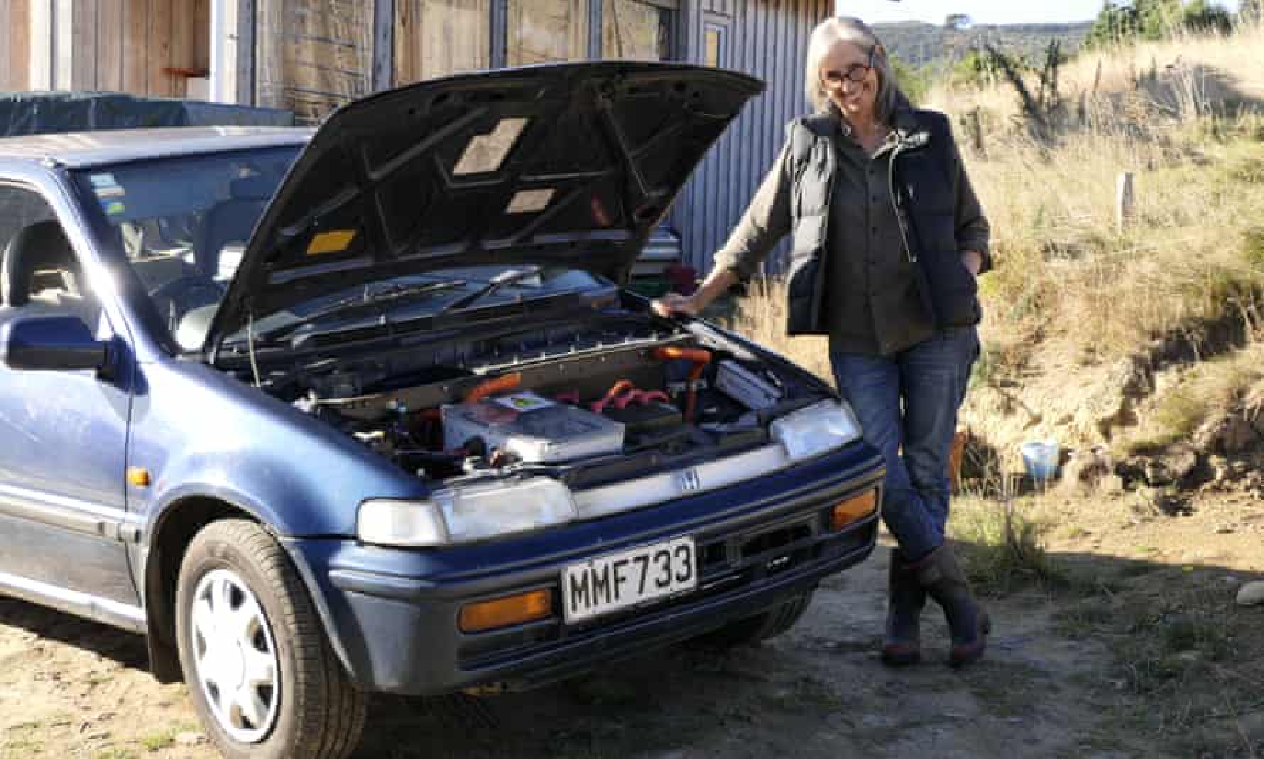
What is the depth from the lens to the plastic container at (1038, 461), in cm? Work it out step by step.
Opposite edges: (1041, 440), (1041, 481)
Real span parallel to the image plane ≈ 19.2 cm
Span in the image = 481 − 440 = 41 px
Focal length ≈ 1430 px
Depth = focal length × real span ÷ span in the image = 1430 × 19.2 ÷ 41 = 669.7 cm
